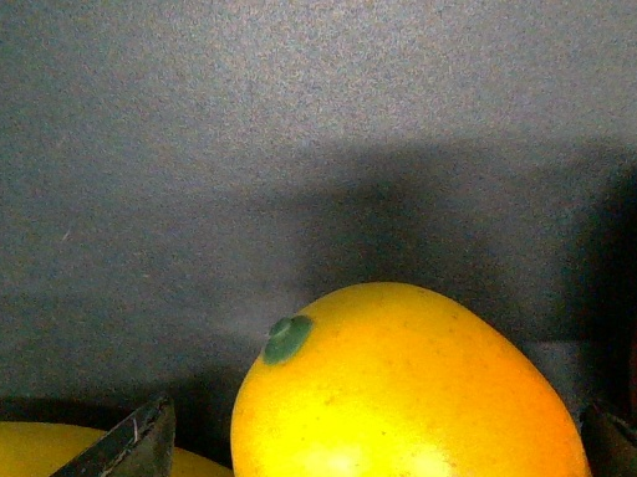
Say the depth of the yellow mango at pixel 412,461. Reply in plain English. 0.067 m.
